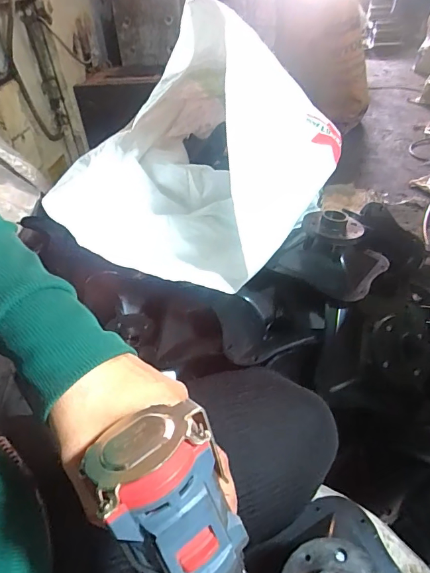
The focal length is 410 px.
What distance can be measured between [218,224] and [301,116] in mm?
229

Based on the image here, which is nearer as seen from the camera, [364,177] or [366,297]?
[366,297]

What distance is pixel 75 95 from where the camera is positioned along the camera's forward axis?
57.01 inches

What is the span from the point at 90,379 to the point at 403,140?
7.310 ft

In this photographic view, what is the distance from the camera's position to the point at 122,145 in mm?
867

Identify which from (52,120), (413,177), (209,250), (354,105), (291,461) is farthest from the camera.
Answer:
(354,105)

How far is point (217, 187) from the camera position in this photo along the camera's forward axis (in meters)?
0.72

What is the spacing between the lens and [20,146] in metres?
1.25

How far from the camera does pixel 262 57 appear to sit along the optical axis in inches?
22.07

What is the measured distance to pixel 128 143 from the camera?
0.86 meters

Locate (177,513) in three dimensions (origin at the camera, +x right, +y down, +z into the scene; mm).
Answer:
(-17, 101, 189)

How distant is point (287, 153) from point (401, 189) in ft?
3.73

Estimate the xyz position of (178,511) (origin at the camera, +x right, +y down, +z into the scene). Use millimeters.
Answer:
(-16, 100, 190)

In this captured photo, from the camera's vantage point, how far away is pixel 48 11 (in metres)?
1.26

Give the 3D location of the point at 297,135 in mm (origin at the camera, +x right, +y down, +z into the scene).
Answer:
(136, -250, 673)

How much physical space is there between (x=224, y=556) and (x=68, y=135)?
151.1 cm

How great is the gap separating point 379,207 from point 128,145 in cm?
54.2

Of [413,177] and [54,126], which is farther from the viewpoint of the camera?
[413,177]

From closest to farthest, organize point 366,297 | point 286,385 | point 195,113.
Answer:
point 286,385
point 366,297
point 195,113

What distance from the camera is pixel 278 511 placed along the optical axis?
17.02 inches

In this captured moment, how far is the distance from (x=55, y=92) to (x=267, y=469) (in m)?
1.39

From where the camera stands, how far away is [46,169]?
134.3 centimetres

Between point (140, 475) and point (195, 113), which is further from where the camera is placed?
point (195, 113)
